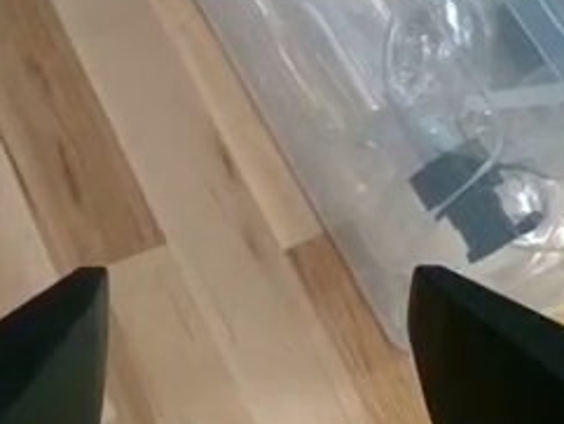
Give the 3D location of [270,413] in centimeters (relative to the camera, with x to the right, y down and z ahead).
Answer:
(-0.5, 7.2, 27.8)

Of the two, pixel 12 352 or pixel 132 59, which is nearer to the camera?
pixel 12 352

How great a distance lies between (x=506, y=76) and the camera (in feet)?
0.738

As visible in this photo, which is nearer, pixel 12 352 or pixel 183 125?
pixel 12 352

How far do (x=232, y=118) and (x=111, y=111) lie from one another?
0.177 feet

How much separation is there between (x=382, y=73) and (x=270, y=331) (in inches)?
4.10

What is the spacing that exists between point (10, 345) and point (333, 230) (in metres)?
0.239

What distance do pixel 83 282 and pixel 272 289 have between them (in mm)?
203

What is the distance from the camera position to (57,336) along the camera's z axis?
0.079 meters

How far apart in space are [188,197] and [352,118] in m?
0.070

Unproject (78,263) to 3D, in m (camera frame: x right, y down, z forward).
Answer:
(-0.073, 0.018, 0.266)

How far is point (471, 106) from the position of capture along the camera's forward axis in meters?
0.248

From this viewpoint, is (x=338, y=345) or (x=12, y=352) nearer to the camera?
(x=12, y=352)

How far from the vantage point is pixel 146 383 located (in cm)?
26.1

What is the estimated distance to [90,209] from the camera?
0.904ft

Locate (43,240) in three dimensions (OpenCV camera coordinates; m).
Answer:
(-0.085, 0.010, 0.262)

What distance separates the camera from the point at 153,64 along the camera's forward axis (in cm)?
31.4

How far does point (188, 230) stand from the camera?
0.291m

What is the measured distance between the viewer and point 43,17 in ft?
0.978

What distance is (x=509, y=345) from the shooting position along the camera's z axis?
8.3 cm

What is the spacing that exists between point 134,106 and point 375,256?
112 millimetres
